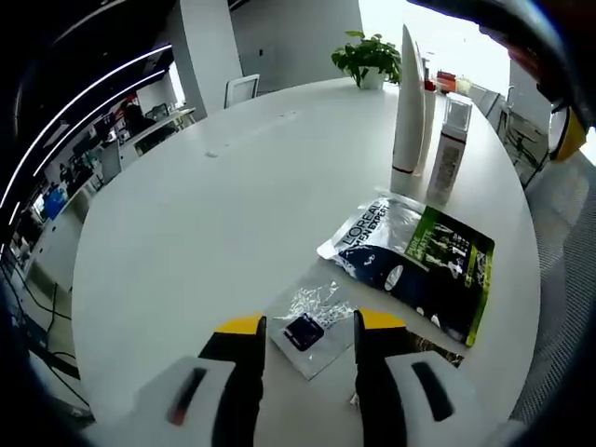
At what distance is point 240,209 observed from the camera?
0.227 meters

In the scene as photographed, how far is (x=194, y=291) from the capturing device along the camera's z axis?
0.156 m

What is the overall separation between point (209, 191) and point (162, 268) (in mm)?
138

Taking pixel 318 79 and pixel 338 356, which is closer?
pixel 338 356

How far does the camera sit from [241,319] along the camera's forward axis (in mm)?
92

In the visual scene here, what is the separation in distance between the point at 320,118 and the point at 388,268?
417 millimetres

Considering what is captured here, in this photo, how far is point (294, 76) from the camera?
2.327m

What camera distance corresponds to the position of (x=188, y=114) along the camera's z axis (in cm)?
177.9

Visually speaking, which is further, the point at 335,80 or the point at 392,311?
the point at 335,80

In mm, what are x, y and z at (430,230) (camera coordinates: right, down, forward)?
(125, 7, 161)

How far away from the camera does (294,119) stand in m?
0.458

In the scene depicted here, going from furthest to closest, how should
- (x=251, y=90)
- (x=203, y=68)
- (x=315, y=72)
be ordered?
(x=315, y=72) > (x=203, y=68) > (x=251, y=90)

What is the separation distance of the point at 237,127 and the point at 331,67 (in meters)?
2.366

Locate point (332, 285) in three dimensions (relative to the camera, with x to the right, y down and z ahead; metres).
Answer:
(0.024, 0.049, 0.147)

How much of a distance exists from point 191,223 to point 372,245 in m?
0.214

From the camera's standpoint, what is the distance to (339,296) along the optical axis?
0.140m

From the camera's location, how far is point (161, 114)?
235.1 centimetres

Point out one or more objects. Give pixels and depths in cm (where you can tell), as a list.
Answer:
- shorter clear-capped bottle (448, 140)
- round white table (186, 205): 25.7 cm
- potted plant (368, 56)
- small clear sachet (303, 331)
- tall white bottle (407, 88): 12.2 cm
